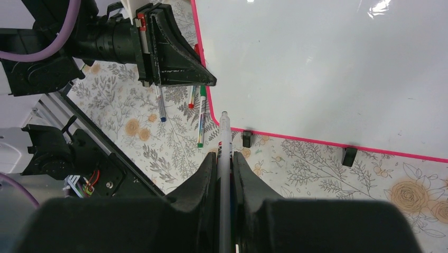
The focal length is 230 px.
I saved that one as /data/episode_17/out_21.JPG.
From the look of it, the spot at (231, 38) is 0.31 metres from the camera.
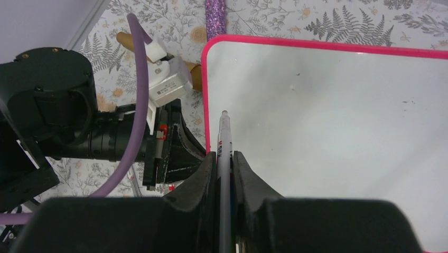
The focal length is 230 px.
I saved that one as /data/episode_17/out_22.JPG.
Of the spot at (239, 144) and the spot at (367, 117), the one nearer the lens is the spot at (367, 117).
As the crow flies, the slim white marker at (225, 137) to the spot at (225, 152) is 0.02 metres.
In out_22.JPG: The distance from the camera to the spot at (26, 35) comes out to 0.50 metres.
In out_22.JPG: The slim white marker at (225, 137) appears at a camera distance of 0.15 metres.
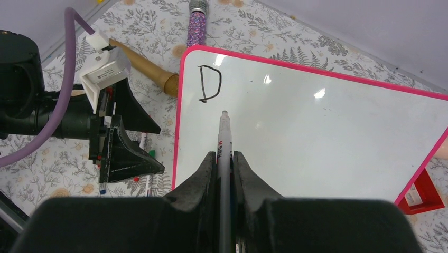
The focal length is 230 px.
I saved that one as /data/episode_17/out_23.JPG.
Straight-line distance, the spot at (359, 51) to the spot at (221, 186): 0.60 metres.
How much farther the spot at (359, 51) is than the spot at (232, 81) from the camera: 0.24 metres.
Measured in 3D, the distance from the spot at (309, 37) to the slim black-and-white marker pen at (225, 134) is 0.52 metres.
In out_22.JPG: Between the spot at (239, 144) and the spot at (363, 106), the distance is 0.15 metres.
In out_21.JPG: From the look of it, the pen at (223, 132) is 0.15 metres from the camera.
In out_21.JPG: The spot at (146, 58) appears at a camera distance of 0.30 metres.
